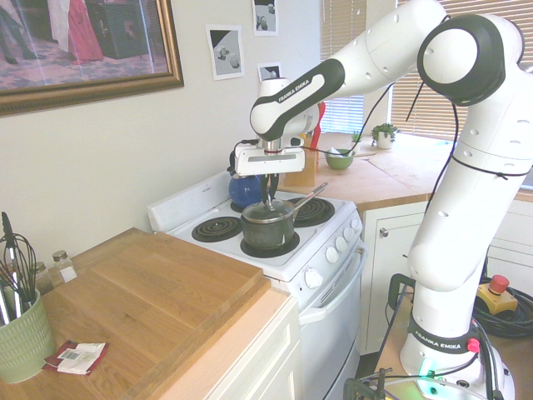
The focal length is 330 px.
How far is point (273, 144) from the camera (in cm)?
87.9
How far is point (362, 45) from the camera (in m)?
0.600
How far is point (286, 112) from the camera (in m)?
0.698
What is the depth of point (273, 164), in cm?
93.0
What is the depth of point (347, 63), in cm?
61.5
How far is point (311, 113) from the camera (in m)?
0.790
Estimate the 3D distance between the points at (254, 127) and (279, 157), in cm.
18.7
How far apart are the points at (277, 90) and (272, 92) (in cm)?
1.4
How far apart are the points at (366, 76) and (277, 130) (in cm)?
21.2
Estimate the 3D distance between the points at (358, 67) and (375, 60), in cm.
3.1
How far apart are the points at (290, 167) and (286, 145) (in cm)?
7.7
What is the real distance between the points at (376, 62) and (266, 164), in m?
0.409
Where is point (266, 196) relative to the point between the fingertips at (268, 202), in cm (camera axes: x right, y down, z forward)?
-0.7, -2.0, -2.5
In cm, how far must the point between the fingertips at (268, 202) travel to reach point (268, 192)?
3.9
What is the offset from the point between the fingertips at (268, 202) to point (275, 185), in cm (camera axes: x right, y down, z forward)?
1.9, -5.1, -3.0
